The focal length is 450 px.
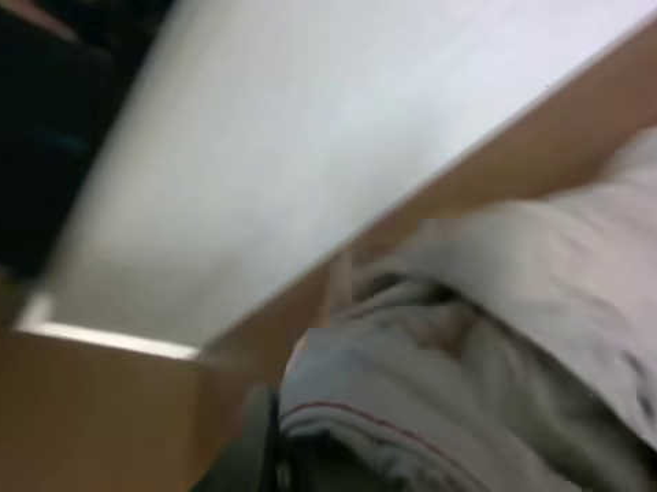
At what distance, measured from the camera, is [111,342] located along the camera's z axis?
3.139ft

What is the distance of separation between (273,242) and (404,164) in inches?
9.83

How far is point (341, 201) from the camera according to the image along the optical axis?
0.666 m

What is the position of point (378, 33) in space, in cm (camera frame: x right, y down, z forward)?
(4.9, -21.5, 45.3)

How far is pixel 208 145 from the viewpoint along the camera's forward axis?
545 millimetres

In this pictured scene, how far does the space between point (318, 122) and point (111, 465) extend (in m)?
0.780

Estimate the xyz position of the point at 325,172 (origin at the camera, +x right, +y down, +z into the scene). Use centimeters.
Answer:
(-0.6, -10.0, 61.1)

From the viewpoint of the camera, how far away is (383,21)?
17.43 inches

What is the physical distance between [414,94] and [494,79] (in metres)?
0.090

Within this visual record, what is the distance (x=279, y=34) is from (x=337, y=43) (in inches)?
2.35

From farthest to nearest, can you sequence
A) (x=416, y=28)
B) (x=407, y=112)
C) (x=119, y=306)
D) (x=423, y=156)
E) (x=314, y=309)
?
(x=119, y=306), (x=314, y=309), (x=423, y=156), (x=407, y=112), (x=416, y=28)

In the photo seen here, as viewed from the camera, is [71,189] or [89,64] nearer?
[89,64]

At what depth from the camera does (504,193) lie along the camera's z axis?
0.547 meters

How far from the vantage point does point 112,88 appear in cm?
51.2

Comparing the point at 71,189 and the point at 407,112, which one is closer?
the point at 407,112

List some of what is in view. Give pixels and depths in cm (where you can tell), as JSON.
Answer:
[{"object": "shorts", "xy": [505, 369]}, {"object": "white wall", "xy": [326, 123], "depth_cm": 54.0}]

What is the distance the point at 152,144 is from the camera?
0.531 metres

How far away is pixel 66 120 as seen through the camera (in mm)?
545
